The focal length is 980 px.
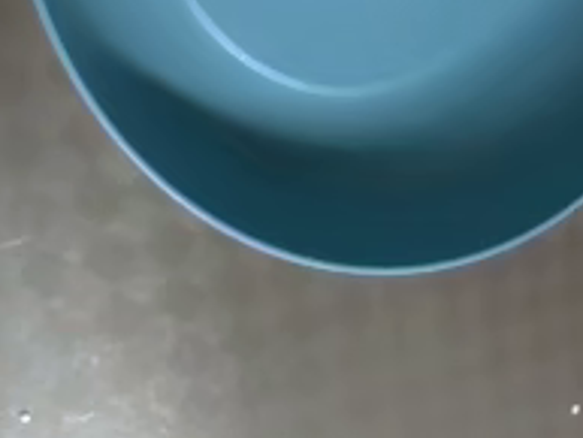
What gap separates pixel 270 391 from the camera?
30.8 centimetres

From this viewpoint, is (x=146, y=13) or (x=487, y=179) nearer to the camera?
(x=146, y=13)

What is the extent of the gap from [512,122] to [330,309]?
0.265ft

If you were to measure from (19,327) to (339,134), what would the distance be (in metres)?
0.10

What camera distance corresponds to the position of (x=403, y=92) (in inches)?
11.66

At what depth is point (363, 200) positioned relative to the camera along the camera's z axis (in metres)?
0.28

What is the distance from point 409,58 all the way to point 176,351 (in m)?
0.11

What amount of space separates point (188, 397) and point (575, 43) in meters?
0.16

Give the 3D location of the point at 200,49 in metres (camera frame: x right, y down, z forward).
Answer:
(-0.024, -0.046, 0.271)

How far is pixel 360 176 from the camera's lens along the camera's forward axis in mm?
285

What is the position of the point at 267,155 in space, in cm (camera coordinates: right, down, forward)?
(-0.6, -1.8, 27.7)

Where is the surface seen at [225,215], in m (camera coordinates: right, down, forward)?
(-0.016, -0.001, 0.240)

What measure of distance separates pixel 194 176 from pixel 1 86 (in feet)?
0.19

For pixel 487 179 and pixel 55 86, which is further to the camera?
pixel 487 179

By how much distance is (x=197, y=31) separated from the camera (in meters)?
0.27

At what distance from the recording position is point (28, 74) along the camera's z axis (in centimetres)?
26.1

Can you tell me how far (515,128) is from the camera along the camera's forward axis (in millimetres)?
294

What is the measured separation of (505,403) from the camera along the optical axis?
34.4 cm

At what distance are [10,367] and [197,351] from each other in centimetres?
5.3

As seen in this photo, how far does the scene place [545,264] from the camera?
0.34m
